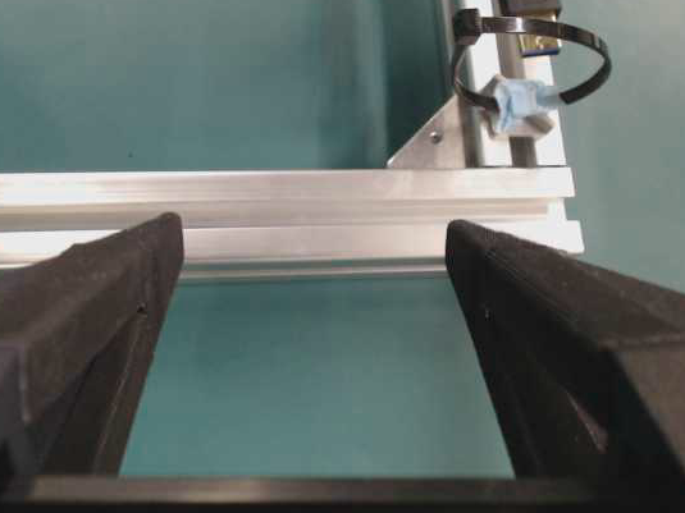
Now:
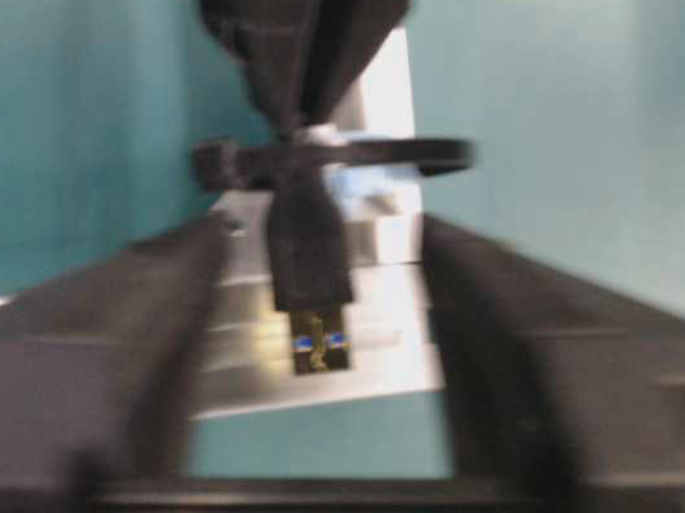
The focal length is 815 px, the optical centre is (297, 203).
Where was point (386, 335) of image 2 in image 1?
[544, 215]
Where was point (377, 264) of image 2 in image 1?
[537, 166]
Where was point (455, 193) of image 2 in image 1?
[580, 150]
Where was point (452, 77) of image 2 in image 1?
[572, 73]
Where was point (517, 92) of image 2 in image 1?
[620, 85]
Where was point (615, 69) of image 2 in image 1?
out of view
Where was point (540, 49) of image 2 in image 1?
[634, 58]
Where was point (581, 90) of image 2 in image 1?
[666, 86]
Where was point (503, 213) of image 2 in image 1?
[616, 165]
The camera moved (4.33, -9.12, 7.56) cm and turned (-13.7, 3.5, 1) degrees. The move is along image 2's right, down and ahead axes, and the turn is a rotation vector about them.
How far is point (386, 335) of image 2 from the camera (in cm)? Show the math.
Match in image 1: (544, 215)
Lens distortion: small
Without the rotation = (544, 215) rotated by (13.7, -3.5, -1) degrees = (494, 14)
Shift in y = 14 − 335 = -321 px
Pixels from centre = 14 − 203 = -189 px
Depth = (focal length × move down − pixels from centre × move ahead) / shift = (815 × (-9.12) − (-189) × 7.56) / (-321) = (-7432.8 − (-1428.84)) / (-321) = -6003.96 / (-321) = 18.7 cm
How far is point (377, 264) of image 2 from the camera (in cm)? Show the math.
Match in image 1: (537, 166)
Lens distortion: small
Without the rotation = (537, 166) rotated by (13.7, -3.5, -1) degrees = (490, -37)
Shift in y = -37 − 264 = -301 px
Pixels from centre = -37 − 203 = -240 px
Depth = (focal length × move down − pixels from centre × move ahead) / shift = (815 × (-9.12) − (-240) × 7.56) / (-301) = (-7432.8 − (-1814.4)) / (-301) = -5618.4 / (-301) = 18.7 cm
